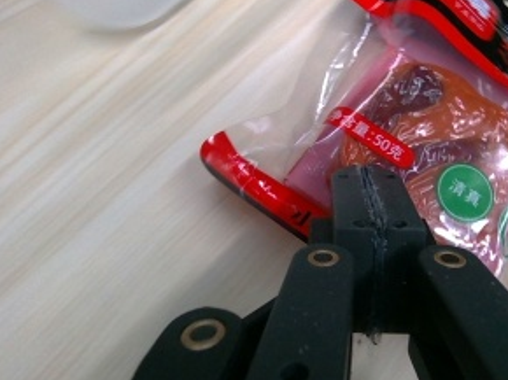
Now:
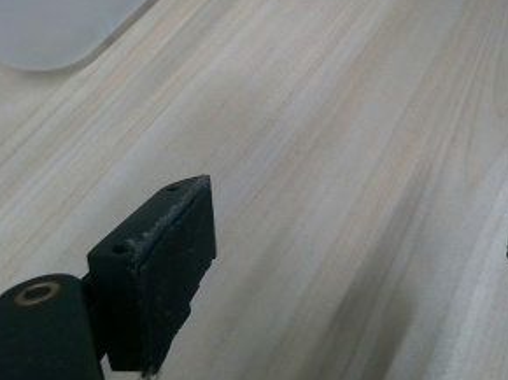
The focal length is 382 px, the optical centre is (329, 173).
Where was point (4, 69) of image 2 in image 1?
[66, 22]
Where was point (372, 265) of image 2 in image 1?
hidden
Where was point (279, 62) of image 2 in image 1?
[359, 53]
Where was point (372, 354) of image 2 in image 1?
out of view
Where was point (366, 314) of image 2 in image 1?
hidden
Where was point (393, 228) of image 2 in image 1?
hidden
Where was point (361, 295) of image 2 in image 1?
hidden
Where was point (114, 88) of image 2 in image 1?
[180, 58]
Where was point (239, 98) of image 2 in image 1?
[312, 88]
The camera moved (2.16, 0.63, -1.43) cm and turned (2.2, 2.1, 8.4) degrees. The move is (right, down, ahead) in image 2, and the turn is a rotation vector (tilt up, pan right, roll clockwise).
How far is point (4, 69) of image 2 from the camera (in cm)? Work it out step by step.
Match in image 1: (66, 22)
Lens distortion: small
Corrected for the turn = (66, 22) rotated by (-2.2, -2.1, -8.4) degrees = (30, 76)
Shift in x = 30 - 4 = 26 px
Pixels from centre = 30 - 329 = -299 px
Depth = (focal length × move right - pixels from centre × move ahead) / shift = (382 × 2.16 - (-299) × (-1.43)) / 26 = (825.12 - 427.57) / 26 = 397.55 / 26 = 15.3 cm
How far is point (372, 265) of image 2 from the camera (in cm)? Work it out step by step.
Match in image 1: hidden, so can't triangulate
Depth by eye ≈ 13.4 cm
